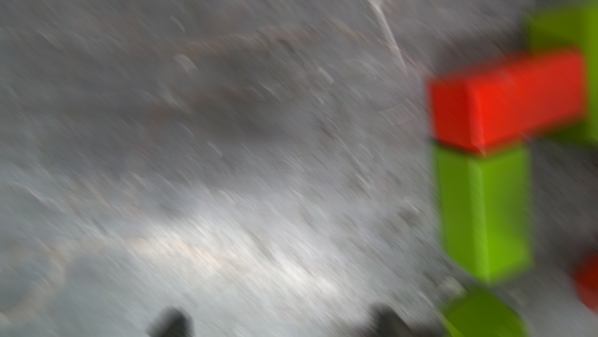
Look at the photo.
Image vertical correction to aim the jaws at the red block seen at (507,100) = up
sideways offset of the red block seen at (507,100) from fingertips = right 98mm
